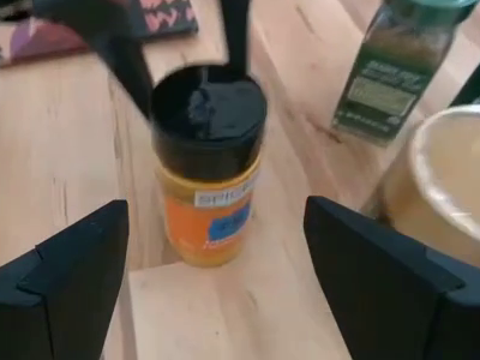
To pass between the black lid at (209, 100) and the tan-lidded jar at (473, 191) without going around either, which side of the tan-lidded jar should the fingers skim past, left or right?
Left
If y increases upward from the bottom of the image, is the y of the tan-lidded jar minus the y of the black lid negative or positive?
Negative
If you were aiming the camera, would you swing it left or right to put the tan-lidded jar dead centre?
Right
